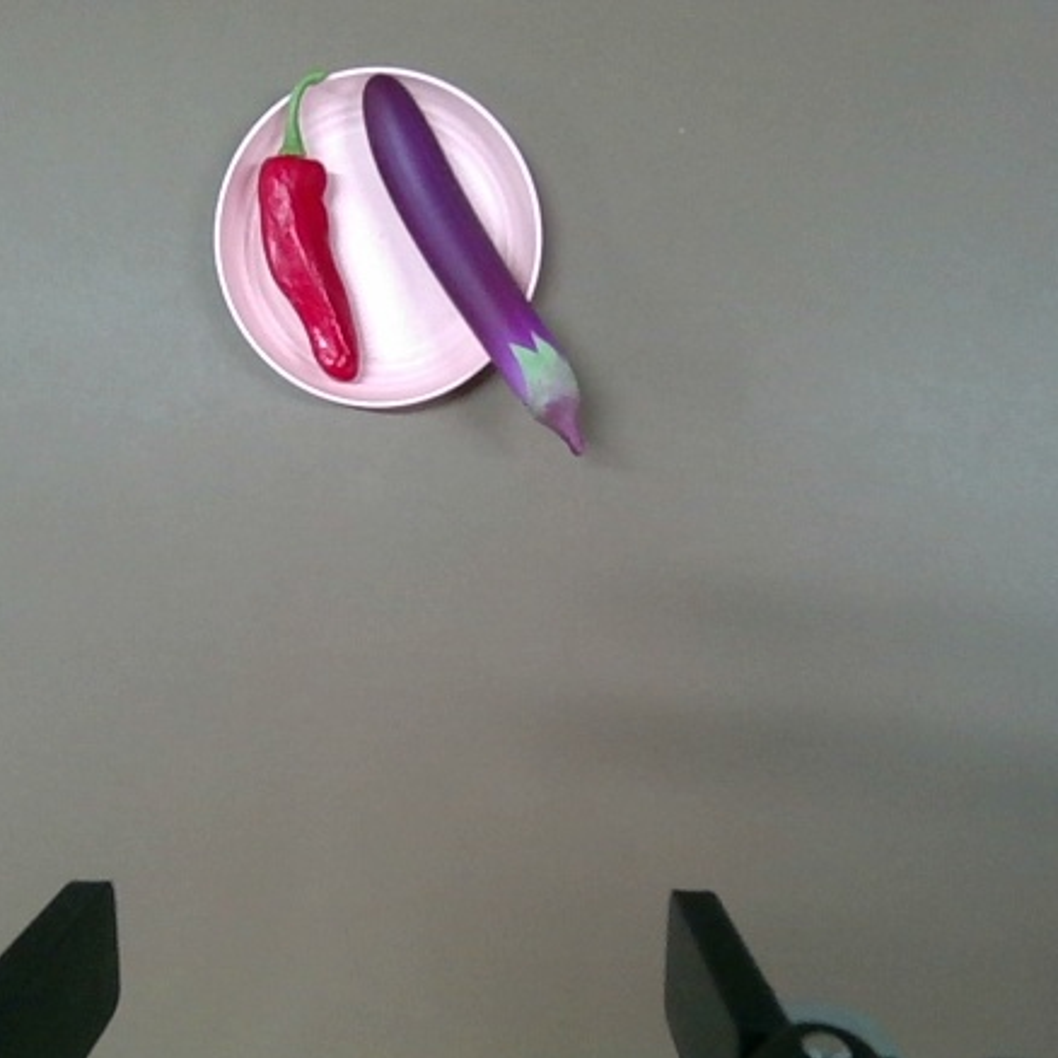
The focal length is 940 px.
Toward the pink plate at <421, 351>, the red chili pepper must move in the image in this vertical direction: down.
The purple eggplant is the target; the vertical direction the pink plate at <421, 351> needs to travel in the image is up.
